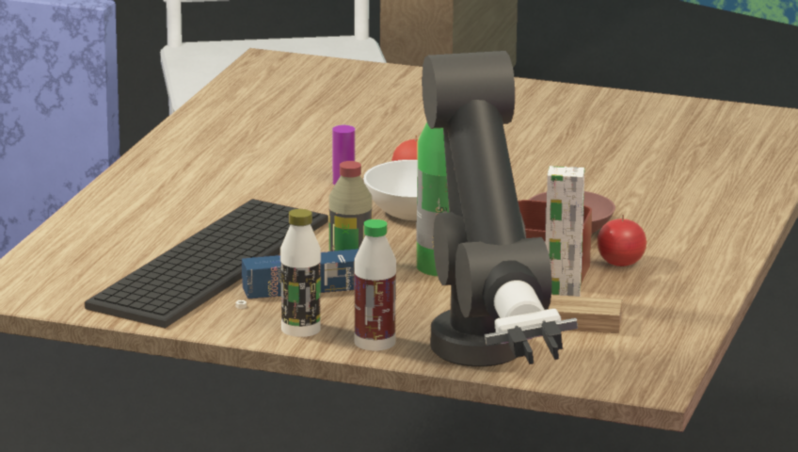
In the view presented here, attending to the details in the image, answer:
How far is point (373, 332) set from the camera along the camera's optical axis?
377.2 cm

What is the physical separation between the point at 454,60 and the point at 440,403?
171.7 centimetres

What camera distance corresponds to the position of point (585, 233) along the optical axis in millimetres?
3985

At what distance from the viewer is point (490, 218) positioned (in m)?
3.640

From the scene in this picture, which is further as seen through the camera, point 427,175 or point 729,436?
point 729,436

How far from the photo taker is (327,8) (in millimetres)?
7539

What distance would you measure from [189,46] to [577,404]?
231.2 cm

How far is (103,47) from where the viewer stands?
18.378ft

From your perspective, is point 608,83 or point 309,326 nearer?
point 309,326

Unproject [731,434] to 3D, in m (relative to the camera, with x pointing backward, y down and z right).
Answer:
(-5.227, 0.378, 0.603)

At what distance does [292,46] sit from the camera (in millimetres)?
5807

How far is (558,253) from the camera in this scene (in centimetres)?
388.9

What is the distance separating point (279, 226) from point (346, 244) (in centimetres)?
17.2

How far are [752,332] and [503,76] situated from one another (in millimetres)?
2057

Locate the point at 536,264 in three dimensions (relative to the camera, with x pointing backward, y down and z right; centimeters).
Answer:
(-361.2, 4.8, 17.3)

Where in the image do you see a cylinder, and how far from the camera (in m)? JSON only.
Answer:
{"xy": [343, 148], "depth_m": 4.305}

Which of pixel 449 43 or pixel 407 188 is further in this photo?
pixel 449 43

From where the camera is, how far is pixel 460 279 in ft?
11.996
